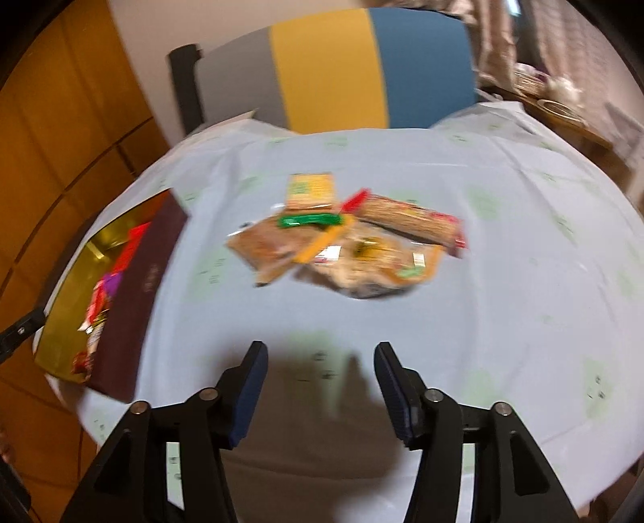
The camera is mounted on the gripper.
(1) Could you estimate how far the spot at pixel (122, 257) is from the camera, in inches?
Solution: 10.7 in
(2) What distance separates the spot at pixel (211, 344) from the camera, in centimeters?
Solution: 18.5 cm
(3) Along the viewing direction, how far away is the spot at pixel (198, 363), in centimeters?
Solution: 17.7 cm
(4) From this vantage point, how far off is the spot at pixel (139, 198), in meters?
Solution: 0.437 m
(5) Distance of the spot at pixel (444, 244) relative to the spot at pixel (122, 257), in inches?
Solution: 15.8 in
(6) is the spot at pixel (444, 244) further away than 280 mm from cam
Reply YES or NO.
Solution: NO
